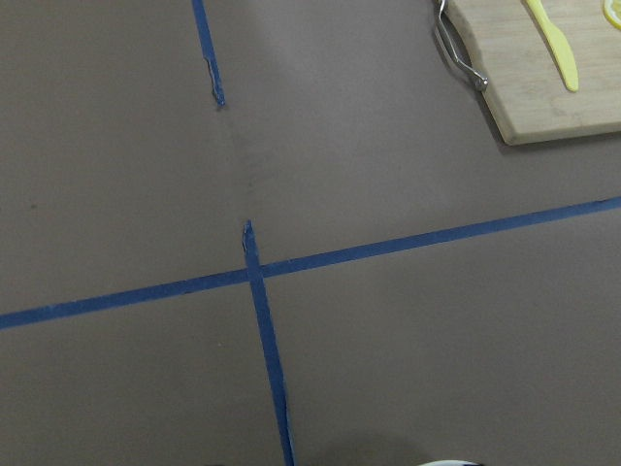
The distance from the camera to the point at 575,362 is 0.332 m.
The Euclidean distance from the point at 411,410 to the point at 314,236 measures 0.139 m.
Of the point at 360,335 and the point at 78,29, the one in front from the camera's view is the point at 360,335.
